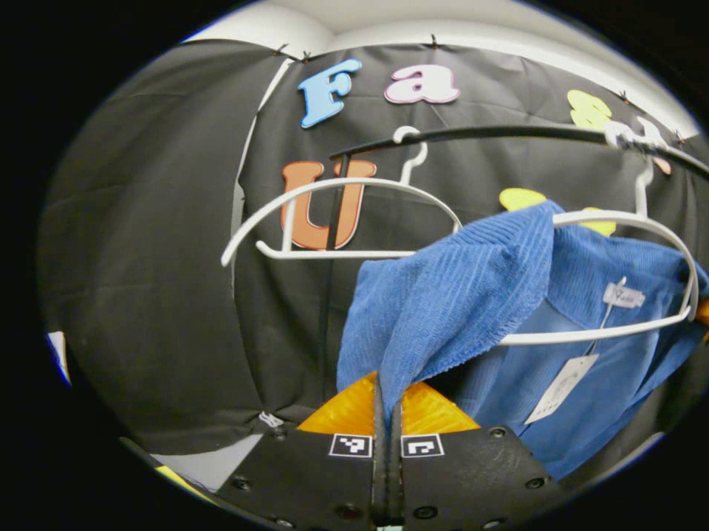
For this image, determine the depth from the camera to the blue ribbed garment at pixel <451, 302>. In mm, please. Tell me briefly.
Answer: 99 millimetres.
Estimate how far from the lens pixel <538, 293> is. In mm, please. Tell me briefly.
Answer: 83 millimetres from the camera.
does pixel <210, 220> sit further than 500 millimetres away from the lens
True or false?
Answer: True
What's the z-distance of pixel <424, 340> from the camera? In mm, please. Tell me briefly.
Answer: Depth: 99 millimetres.
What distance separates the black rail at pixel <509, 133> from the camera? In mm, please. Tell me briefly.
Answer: Close to 140 millimetres.
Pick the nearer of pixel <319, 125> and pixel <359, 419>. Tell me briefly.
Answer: Should be pixel <359, 419>.
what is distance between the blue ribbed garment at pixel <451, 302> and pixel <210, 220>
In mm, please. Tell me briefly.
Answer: Estimated: 757 millimetres.
